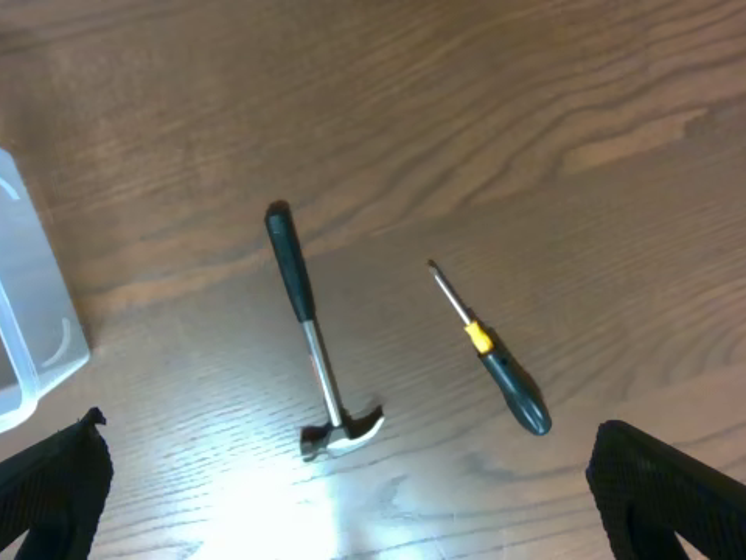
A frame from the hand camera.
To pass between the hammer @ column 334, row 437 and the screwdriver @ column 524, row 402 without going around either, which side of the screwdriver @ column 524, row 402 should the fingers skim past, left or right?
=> Left
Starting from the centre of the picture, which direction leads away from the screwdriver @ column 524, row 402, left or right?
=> Left
